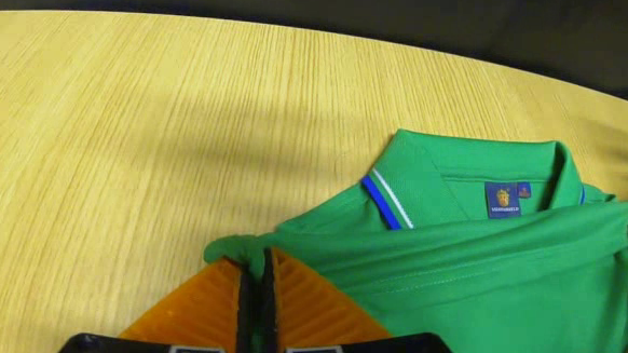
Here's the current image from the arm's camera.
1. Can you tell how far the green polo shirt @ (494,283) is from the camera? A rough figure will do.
That's 6 inches.
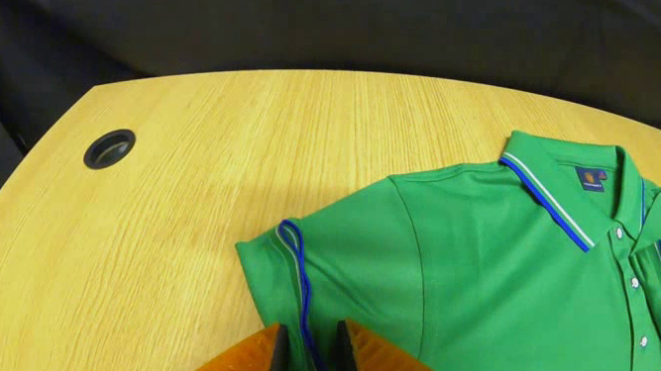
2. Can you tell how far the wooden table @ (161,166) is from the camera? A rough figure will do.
That's 8 inches.
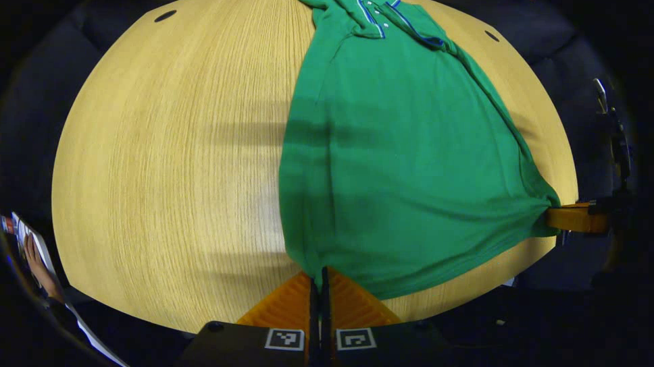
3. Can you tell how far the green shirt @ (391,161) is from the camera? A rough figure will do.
That's 8 inches.
